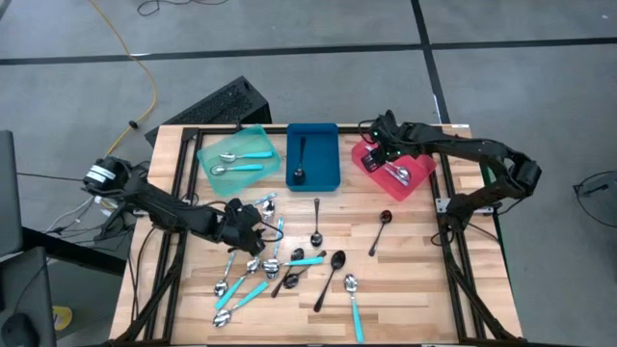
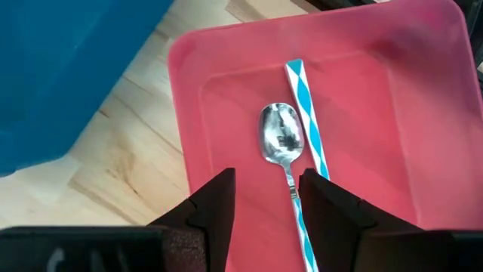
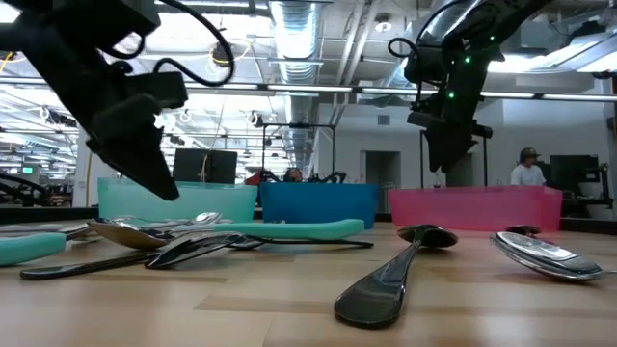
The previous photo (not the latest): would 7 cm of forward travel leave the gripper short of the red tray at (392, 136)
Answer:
yes
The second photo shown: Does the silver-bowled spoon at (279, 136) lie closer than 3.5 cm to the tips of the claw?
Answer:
no
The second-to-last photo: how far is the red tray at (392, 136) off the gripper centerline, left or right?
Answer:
right: 11.7 cm
